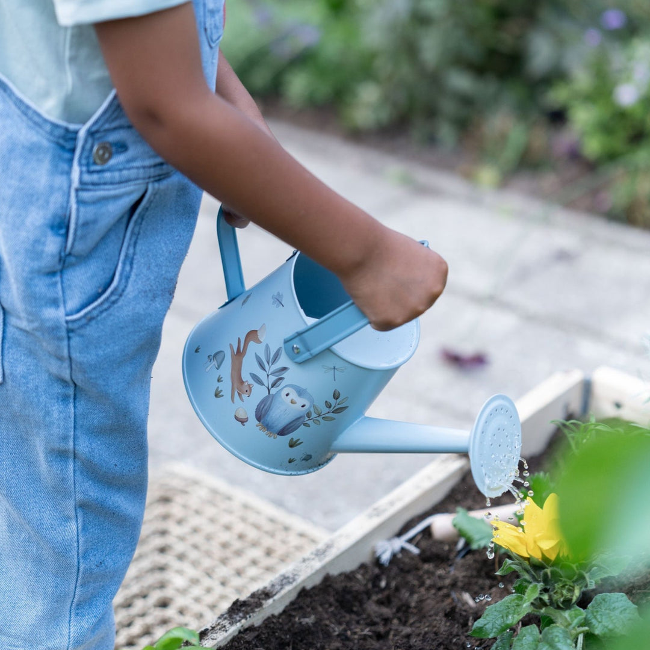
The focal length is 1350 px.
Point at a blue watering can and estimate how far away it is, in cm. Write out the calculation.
Pixel: (318, 379)
Endpoints: (198, 324), (515, 467)
Apparent size = sqrt((515 - 198)**2 + (467 - 324)**2) = 348 px
Actual size ~ 20.7 cm
Depth = focal length * actual size / apparent size = 1350 * 20.7 / 348 = 80.3 cm
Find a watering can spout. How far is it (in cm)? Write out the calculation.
Pixel: (425, 439)
Endpoints: (339, 435), (520, 448)
Apparent size = sqrt((520 - 339)**2 + (448 - 435)**2) = 181 px
Actual size ~ 10.7 cm
Depth = focal length * actual size / apparent size = 1350 * 10.7 / 181 = 79.8 cm
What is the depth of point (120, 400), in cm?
77.1
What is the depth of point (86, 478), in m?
0.790
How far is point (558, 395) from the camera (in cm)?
112.4
